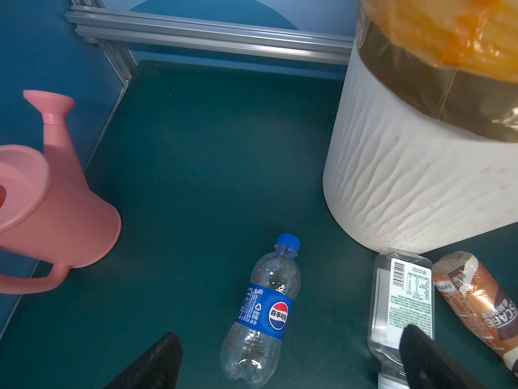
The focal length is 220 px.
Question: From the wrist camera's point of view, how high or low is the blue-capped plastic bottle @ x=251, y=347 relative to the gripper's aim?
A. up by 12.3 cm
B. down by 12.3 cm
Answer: B. down by 12.3 cm

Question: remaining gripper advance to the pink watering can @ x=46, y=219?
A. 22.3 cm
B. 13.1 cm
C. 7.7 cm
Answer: B. 13.1 cm

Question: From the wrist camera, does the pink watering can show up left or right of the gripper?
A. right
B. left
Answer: B. left

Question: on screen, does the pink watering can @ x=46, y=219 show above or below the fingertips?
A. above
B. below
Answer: A. above

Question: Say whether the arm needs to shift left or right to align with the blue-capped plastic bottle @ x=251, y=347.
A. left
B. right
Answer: A. left

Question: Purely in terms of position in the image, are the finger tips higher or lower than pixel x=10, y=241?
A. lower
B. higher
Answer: A. lower

